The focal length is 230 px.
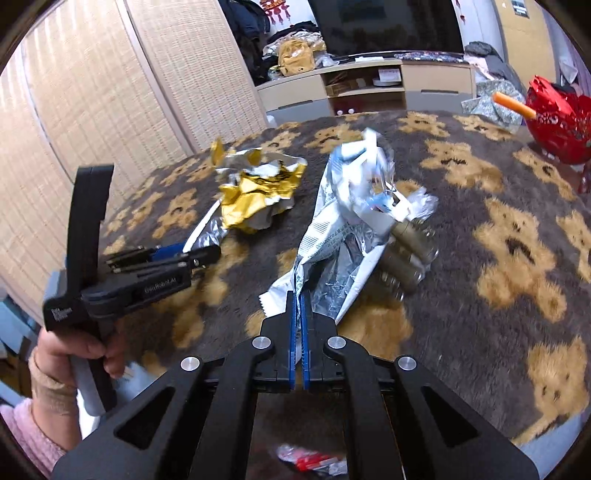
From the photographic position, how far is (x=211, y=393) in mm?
63

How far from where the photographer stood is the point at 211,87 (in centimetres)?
74.6

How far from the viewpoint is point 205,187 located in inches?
14.85

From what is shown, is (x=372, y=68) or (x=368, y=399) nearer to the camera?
(x=368, y=399)

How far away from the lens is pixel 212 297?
194 mm

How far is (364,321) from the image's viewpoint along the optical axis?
13.8 centimetres

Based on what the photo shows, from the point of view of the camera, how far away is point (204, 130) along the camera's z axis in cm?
78.1

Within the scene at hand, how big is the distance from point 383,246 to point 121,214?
0.667 m

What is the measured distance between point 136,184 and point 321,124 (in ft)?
2.349

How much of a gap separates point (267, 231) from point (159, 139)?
0.738 m

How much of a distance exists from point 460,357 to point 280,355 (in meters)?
0.111

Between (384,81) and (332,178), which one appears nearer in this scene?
(332,178)

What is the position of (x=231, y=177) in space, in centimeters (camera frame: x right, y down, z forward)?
(-6.1, -6.3, 20.7)

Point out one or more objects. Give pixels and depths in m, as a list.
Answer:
- white pouch (332, 236): 0.117 m

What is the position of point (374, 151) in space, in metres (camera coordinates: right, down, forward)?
(0.045, -0.051, 0.116)

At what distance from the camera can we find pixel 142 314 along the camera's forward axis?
0.207 m

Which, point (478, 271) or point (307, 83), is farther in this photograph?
point (307, 83)

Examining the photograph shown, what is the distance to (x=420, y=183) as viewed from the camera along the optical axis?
0.212m
